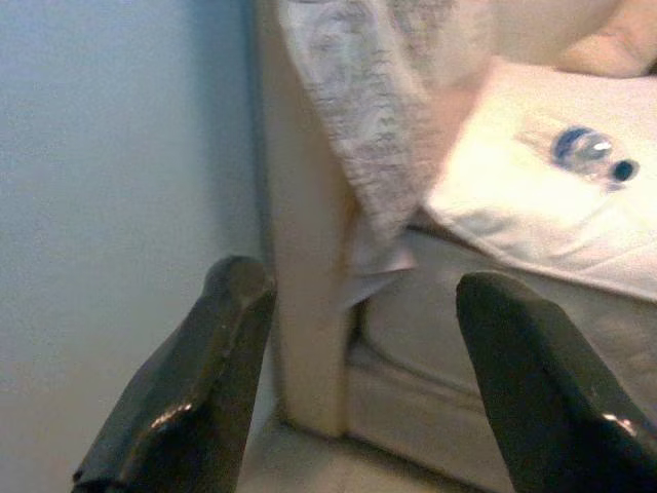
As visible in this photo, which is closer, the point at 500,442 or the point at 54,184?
the point at 500,442

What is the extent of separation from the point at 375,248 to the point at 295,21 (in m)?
0.260

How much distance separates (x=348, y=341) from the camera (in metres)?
0.733

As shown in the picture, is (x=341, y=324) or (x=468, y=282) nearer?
(x=468, y=282)

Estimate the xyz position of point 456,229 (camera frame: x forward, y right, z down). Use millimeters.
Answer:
(562, 165, -24)

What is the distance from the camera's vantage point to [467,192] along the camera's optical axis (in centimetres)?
58.2

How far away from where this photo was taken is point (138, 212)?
42.9cm

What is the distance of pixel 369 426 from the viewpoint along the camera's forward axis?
2.777 feet

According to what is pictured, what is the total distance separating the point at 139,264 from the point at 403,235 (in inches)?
13.34

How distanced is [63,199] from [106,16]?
0.161 meters

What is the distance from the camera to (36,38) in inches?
12.16

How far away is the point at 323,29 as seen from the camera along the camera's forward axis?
1.329 ft

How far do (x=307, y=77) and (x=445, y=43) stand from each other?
367 mm

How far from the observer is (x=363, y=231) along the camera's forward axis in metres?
0.519

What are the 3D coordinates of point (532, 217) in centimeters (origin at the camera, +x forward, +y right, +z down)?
(56.0, 26.6, -4.0)

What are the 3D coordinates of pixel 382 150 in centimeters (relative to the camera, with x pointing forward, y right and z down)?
(45.5, 5.3, -10.5)

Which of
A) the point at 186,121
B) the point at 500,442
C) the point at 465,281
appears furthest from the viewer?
the point at 186,121

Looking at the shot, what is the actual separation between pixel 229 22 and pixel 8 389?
0.435m

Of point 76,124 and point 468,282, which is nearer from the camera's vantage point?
point 468,282

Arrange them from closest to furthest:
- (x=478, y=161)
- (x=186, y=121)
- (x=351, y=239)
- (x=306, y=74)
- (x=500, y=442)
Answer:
1. (x=500, y=442)
2. (x=306, y=74)
3. (x=186, y=121)
4. (x=351, y=239)
5. (x=478, y=161)

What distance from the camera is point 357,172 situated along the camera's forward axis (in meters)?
0.446

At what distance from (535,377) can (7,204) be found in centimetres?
37.4

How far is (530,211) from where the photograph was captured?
1.850 ft
